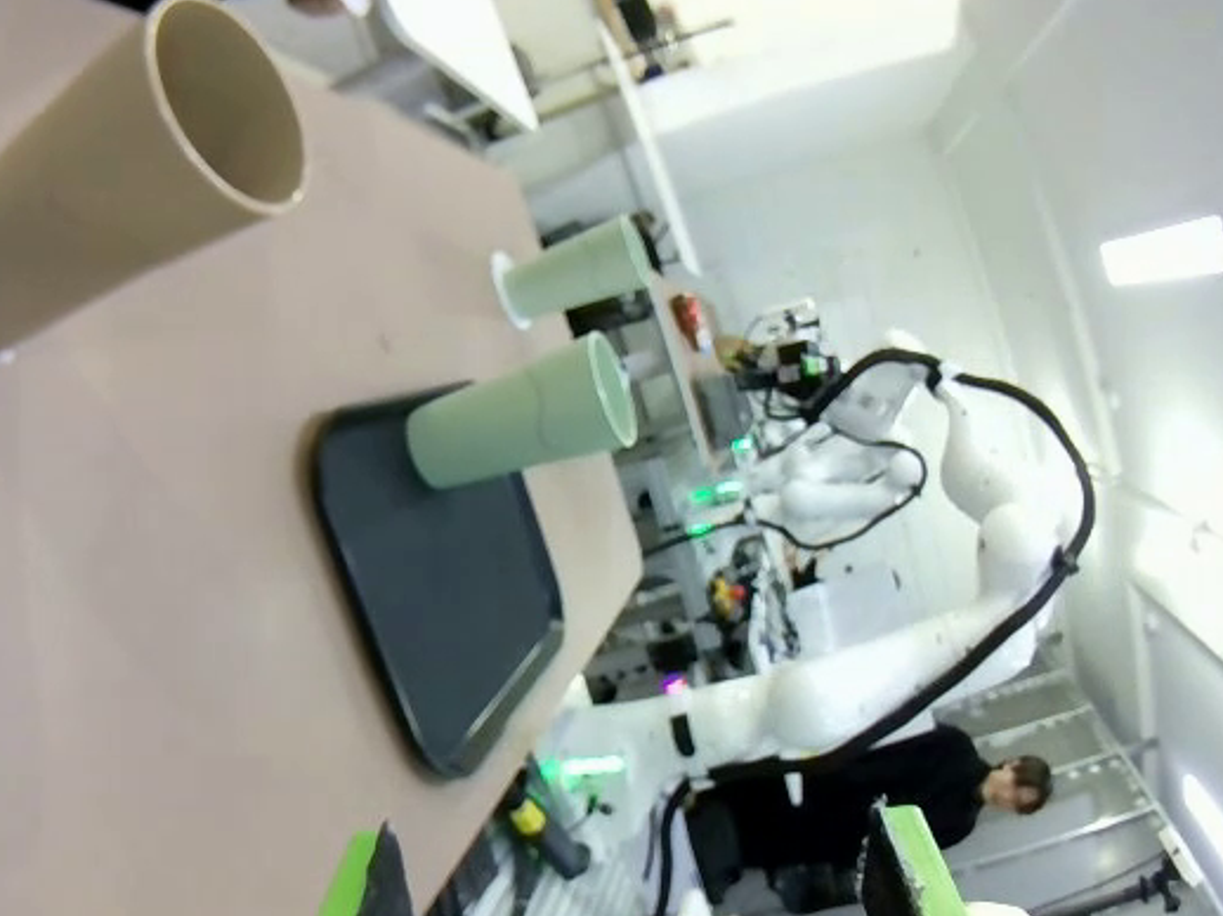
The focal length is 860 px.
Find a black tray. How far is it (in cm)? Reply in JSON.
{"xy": [449, 581], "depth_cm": 65.0}
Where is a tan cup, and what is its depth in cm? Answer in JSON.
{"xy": [166, 149], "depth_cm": 21.1}
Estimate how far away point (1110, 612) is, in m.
4.238
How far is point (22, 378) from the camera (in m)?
0.314
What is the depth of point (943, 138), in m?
4.220
